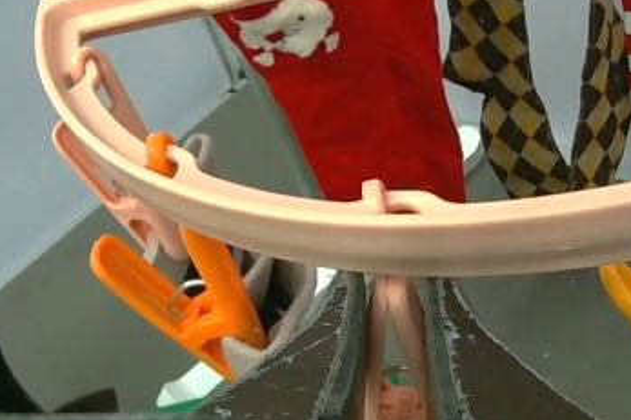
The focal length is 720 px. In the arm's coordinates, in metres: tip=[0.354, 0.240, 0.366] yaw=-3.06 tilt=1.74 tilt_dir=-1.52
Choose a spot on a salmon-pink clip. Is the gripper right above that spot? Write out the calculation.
Salmon-pink clip: at (397, 311)
Going straight down, the gripper lands at: (402, 282)
Gap right in the picture: about 0.002 m
Gap up in the picture: about -0.022 m
Picture right, in the arm's axes = (cos(yaw), sin(yaw)) = (cos(-3.06), sin(-3.06)) = (-0.997, -0.082)
Picture up, in the arm's axes = (-sin(yaw), cos(yaw)) = (0.082, -0.997)
Move = gap right * picture right + gap up * picture up = 0.002 * (-0.997, -0.082) + (-0.022) * (0.082, -0.997) = (-0.004, 0.022) m
Goal = tip + move = (0.354, 0.240) + (-0.004, 0.022) = (0.350, 0.262) m
Length of the move = sqrt((-0.004)^2 + 0.022^2) = 0.022 m
Lined up (within 0.02 m)? 0.022 >= 0.02, so no
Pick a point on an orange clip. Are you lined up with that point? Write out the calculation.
Orange clip: at (208, 317)
Going straight down, the gripper lands at: (402, 282)
Gap right in the picture: about -0.060 m
Gap up in the picture: about 0.024 m (as if seen from straight overhead; perspective puts the point's pixel below the landing spot)
Picture right, in the arm's axes = (cos(yaw), sin(yaw)) = (cos(-3.06), sin(-3.06)) = (-0.997, -0.082)
Picture up, in the arm's axes = (-sin(yaw), cos(yaw)) = (0.082, -0.997)
Move = gap right * picture right + gap up * picture up = -0.060 * (-0.997, -0.082) + 0.024 * (0.082, -0.997) = (0.062, -0.019) m
Goal = tip + move = (0.354, 0.240) + (0.062, -0.019) = (0.416, 0.221) m
Length of the move = sqrt(0.062^2 + (-0.019)^2) = 0.065 m
Lined up (within 0.02 m)? 0.065 >= 0.02, so no
